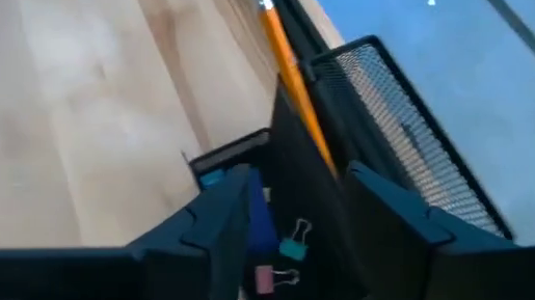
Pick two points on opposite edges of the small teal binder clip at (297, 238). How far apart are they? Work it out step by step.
Physical size ≈ 2.3 cm
Edge pixels: (289, 256), (307, 220)
Apparent size = √((307 − 289)² + (256 − 220)²) = 40 px
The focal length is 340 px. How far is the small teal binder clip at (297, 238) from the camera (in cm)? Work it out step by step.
Depth = focal length × physical size / apparent size = 340 × 2.3 / 40 = 19.5 cm
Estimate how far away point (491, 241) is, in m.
0.061
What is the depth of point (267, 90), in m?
0.258
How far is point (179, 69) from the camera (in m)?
0.259
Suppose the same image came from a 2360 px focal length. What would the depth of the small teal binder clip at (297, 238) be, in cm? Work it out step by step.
Depth = focal length × physical size / apparent size = 2360 × 2.3 / 40 = 135.7 cm
